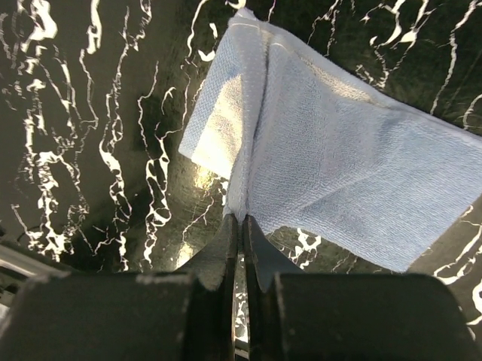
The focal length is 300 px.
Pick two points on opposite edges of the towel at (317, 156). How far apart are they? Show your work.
Real size ≈ 23.0 cm
Edges: (201, 92), (446, 227)
Apparent size = sqrt((446 - 201)^2 + (227 - 92)^2) = 280 px
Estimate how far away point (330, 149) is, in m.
0.219
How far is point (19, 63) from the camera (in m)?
0.290
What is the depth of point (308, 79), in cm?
21.5
